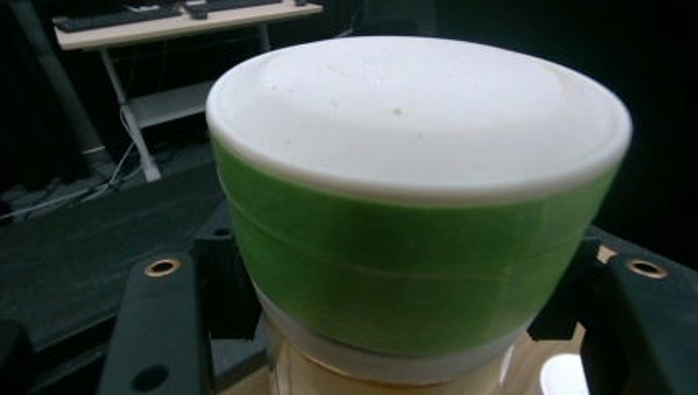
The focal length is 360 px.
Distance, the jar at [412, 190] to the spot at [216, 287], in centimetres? That's roughly 5.6 centimetres.
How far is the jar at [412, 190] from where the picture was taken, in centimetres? Around 4.8 centimetres.
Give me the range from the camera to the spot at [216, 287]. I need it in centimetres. The camera is 8.2 centimetres from the spot at [216, 287].
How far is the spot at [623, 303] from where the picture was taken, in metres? It's 0.065 metres away.
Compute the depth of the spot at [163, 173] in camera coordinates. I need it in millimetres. Maybe 1763 millimetres.
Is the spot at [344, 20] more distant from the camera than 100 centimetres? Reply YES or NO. YES
